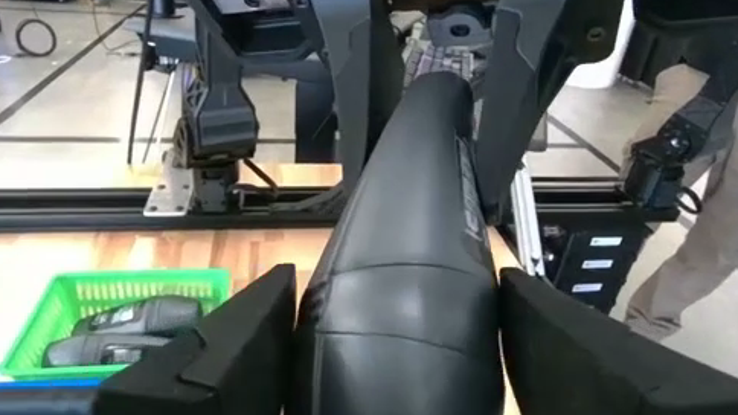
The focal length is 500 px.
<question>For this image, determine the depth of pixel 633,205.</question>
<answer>about 70.1 cm</answer>
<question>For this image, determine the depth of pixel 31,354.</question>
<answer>about 35.8 cm</answer>
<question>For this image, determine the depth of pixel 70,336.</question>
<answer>about 41.6 cm</answer>
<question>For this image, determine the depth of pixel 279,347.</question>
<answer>about 8.7 cm</answer>
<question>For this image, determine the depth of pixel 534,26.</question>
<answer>about 12.1 cm</answer>
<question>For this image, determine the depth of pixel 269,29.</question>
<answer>about 19.4 cm</answer>
